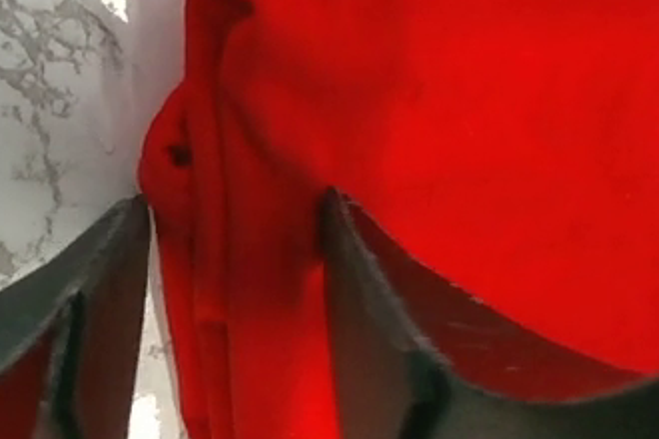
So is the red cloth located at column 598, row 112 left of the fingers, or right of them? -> right
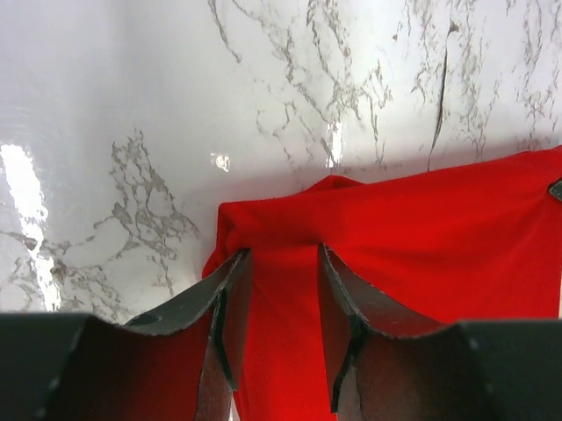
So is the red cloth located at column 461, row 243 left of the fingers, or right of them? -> right
